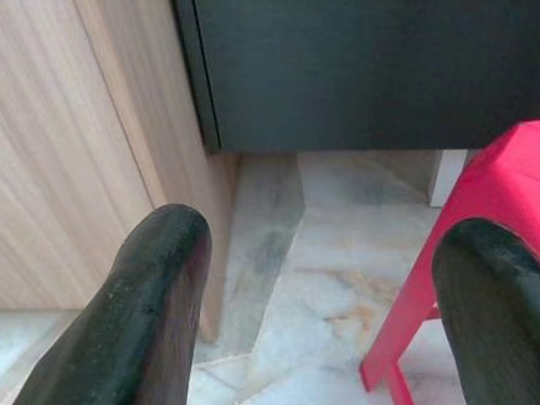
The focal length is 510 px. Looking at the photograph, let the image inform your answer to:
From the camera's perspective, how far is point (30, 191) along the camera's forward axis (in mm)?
507

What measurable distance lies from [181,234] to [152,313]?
2.6cm

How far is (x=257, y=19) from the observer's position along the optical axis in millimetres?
538

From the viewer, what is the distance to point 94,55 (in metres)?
0.39

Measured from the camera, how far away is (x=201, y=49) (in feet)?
1.85

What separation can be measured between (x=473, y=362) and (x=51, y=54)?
1.272 ft

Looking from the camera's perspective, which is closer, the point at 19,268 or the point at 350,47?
the point at 350,47

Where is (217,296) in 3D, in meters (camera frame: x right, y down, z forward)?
(-0.076, 0.138, 0.741)

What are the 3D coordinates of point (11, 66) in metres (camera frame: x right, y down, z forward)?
(-0.199, -0.105, 0.398)

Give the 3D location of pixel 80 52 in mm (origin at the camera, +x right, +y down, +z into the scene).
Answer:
(-142, -112, 386)

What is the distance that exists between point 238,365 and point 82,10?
508mm

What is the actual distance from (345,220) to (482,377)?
798mm

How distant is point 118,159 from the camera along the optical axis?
1.531ft

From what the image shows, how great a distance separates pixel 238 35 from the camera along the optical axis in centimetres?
55.2

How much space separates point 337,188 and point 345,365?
343mm

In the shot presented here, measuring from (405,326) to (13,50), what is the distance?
0.43 m

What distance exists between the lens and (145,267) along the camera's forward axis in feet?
0.25

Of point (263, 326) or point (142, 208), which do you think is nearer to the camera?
point (142, 208)

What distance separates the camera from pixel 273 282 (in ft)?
2.62

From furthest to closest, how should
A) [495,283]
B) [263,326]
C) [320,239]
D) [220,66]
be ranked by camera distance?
[320,239], [263,326], [220,66], [495,283]

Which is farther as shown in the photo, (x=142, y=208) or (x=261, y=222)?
(x=261, y=222)

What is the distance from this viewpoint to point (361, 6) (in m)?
0.52

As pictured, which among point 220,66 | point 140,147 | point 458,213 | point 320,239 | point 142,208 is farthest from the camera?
point 320,239
